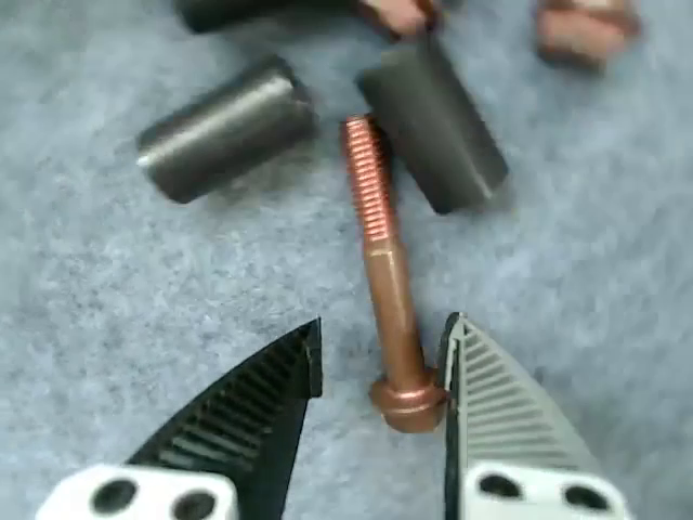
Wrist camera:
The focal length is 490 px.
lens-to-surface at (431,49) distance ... 9.6 centimeters
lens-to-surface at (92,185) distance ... 12.1 centimeters
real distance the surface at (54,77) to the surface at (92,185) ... 2.6 centimeters
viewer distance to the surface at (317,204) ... 11.9 centimeters
